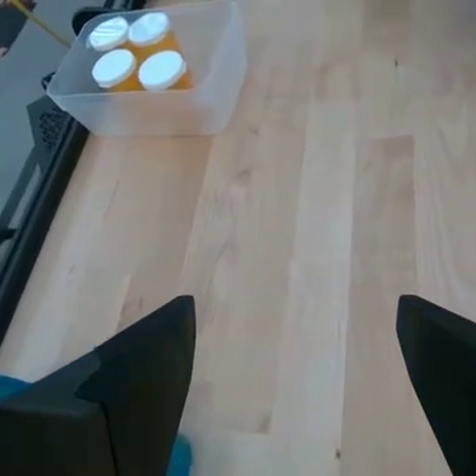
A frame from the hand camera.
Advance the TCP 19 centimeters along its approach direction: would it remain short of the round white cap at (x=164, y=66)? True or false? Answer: True.
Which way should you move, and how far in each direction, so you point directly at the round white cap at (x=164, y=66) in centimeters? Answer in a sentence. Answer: The in-plane displacement between the gripper axis and the round white cap at (x=164, y=66) amounts to 9.9 centimeters left and 7.3 centimeters up.
